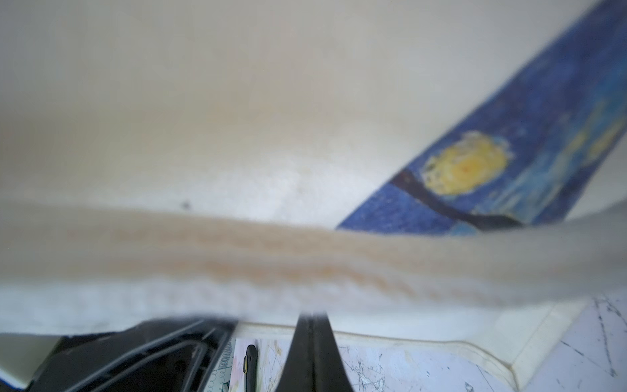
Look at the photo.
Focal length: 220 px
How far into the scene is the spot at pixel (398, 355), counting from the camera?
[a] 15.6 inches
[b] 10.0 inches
[b]
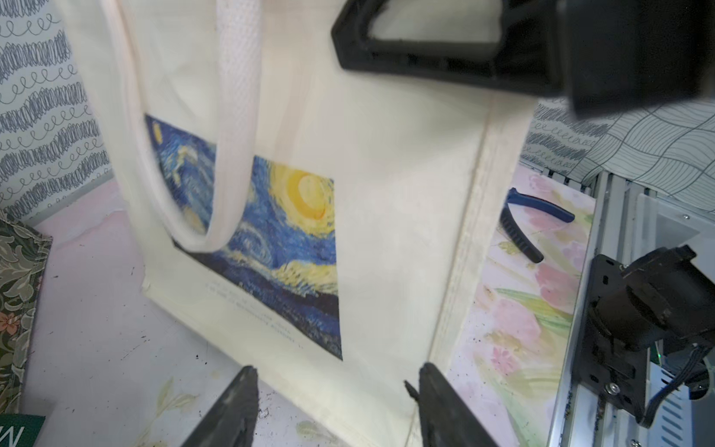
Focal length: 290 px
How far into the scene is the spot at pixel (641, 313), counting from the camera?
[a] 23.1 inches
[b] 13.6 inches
[b]
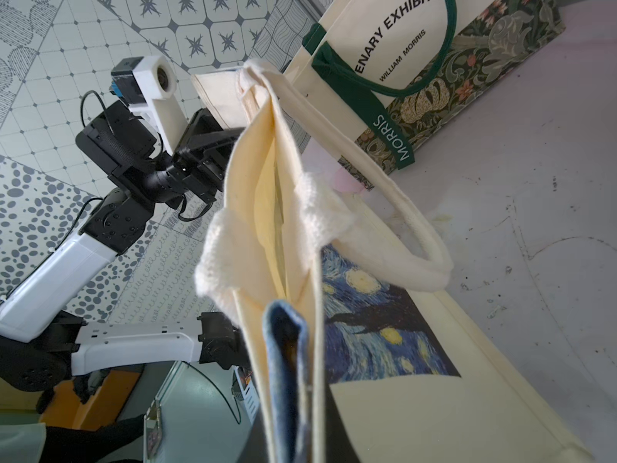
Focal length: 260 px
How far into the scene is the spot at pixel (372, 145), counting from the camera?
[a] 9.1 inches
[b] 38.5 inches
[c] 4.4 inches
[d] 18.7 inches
[d]
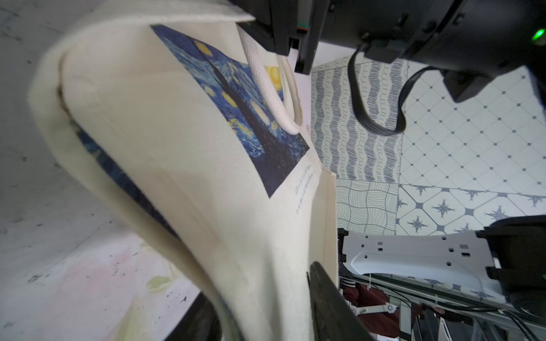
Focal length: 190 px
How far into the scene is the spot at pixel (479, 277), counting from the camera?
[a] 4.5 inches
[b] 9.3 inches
[b]
